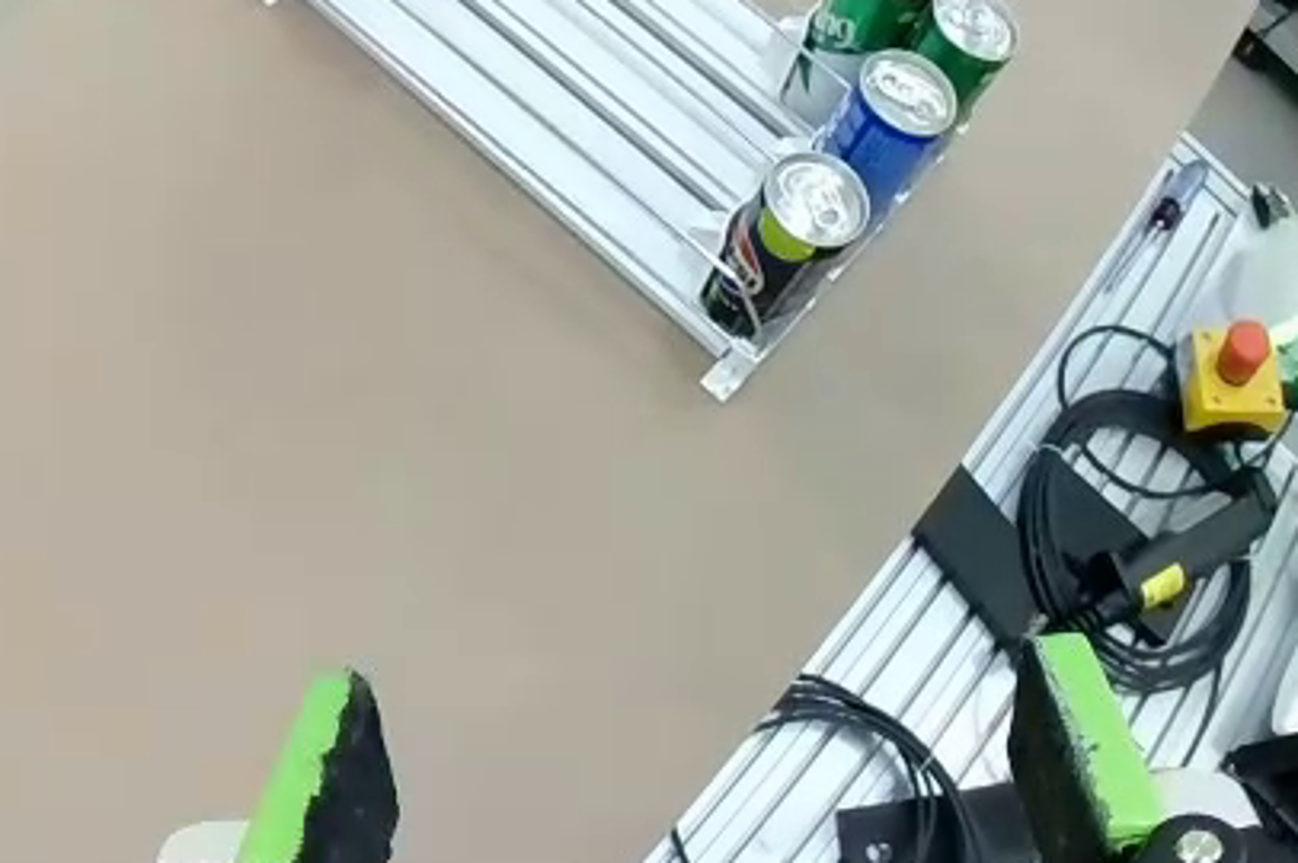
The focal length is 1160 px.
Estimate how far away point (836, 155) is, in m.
0.583
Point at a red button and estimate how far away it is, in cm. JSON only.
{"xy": [1245, 346], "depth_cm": 77.2}
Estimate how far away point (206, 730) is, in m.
0.501
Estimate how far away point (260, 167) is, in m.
0.619
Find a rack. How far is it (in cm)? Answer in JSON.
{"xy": [535, 14], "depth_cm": 69.0}
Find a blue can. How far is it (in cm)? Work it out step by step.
Position in the image: (899, 110)
Edge pixels: (846, 97), (925, 156)
Apparent span = sqrt((925 - 846)^2 + (156 - 97)^2) = 99 px
Real span ≈ 4.9 cm
Depth = focal length * real span / apparent span = 1160 * 4.9 / 99 = 57.4 cm
